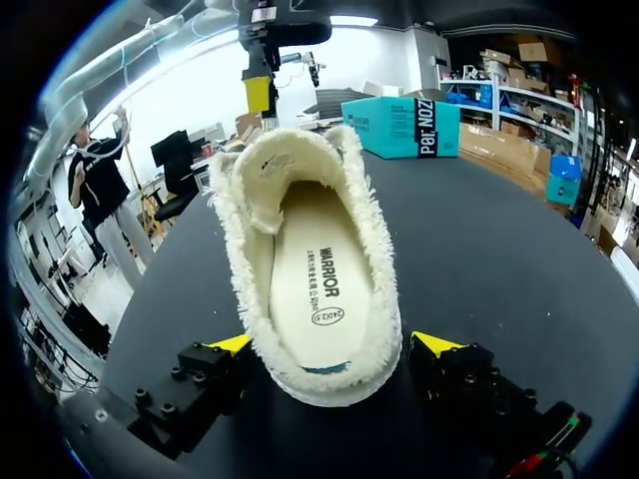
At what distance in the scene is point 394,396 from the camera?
8.8 cm

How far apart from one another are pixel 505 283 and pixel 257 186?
0.661ft

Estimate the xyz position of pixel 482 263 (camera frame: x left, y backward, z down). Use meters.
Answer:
(-0.132, -0.151, 0.008)

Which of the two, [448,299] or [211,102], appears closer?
[448,299]

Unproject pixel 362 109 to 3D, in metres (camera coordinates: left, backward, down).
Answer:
(-0.075, -0.437, -0.370)

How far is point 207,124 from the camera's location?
7.547 ft

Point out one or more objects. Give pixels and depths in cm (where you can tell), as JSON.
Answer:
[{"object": "tongue", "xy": [277, 169], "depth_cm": 11.9}, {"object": "insole", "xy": [317, 288]}]

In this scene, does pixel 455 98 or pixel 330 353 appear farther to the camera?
pixel 455 98

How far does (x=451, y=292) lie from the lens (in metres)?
0.135

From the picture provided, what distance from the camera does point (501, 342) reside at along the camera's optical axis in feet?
0.311

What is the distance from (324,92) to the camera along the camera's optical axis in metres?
2.322

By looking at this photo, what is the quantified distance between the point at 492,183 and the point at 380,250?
382 mm

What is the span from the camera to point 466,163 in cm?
40.9

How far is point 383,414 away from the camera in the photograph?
0.081 m

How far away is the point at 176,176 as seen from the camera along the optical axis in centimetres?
166.0

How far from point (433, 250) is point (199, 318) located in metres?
0.210

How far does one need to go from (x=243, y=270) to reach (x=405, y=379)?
0.333ft

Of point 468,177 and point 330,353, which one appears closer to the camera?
point 330,353
